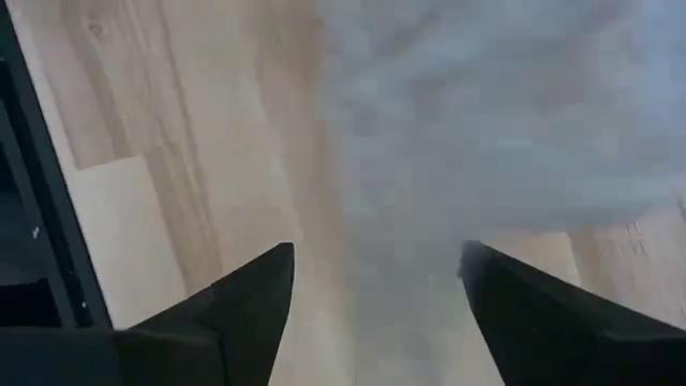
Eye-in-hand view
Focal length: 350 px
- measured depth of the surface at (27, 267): 15.8 cm.
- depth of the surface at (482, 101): 17.8 cm.
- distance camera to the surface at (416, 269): 17.4 cm.
